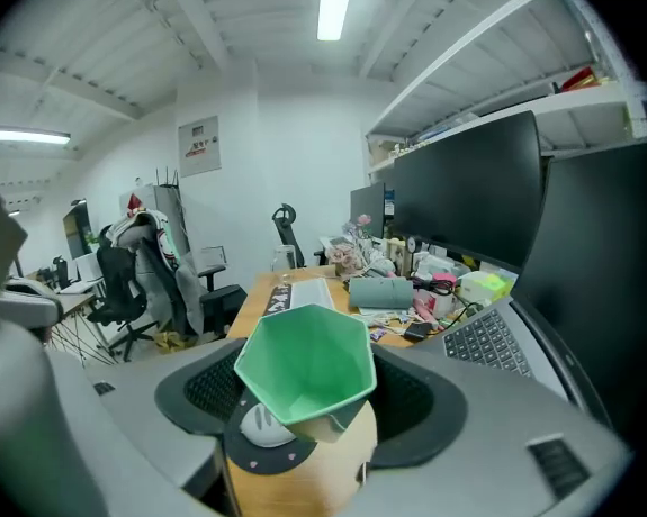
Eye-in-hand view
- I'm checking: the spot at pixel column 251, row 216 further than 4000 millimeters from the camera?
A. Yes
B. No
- B. No
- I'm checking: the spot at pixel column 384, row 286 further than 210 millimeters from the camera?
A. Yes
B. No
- A. Yes
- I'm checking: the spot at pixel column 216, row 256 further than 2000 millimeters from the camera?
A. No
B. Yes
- A. No
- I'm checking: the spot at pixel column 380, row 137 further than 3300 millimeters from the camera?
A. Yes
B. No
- B. No
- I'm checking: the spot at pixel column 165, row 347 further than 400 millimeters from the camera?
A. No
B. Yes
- B. Yes
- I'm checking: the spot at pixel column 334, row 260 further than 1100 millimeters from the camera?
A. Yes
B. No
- B. No
